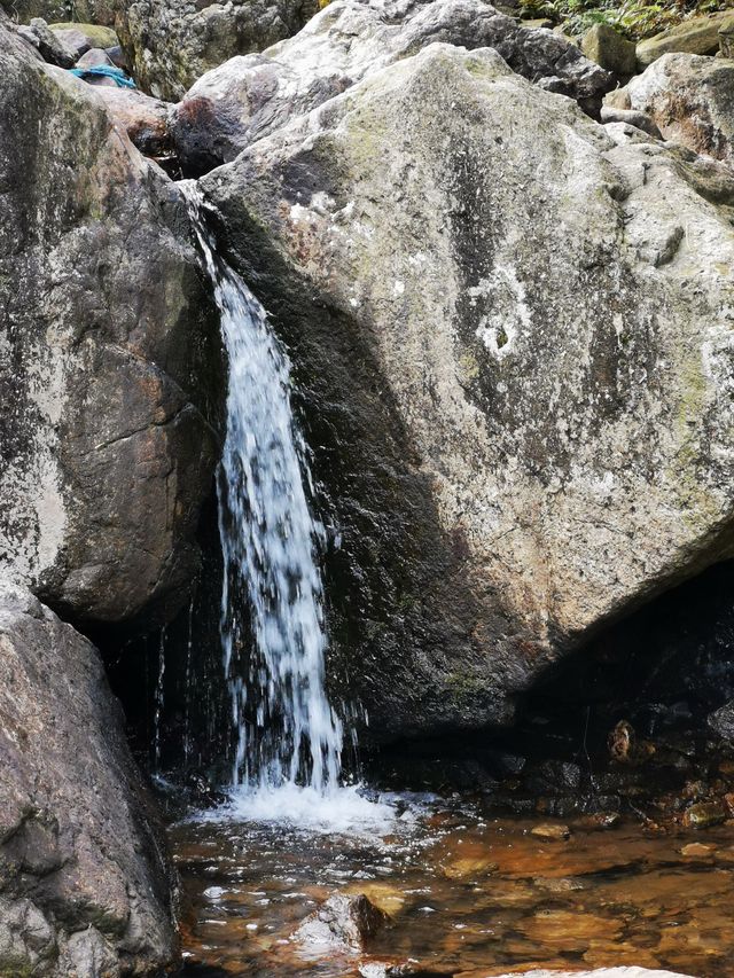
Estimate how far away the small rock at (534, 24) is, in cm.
1071.1
